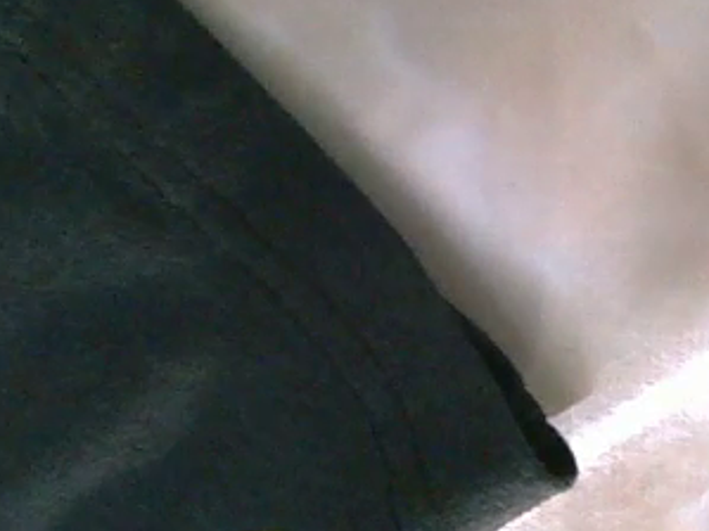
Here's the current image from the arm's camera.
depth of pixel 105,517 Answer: Somewhere near 16.1 cm.
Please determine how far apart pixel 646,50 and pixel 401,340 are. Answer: roughly 5.0 cm
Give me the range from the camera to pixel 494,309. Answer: Somewhere near 12.1 cm.
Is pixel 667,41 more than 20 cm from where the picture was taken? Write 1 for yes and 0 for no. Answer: 0
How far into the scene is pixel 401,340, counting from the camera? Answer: Estimated at 12.6 cm.
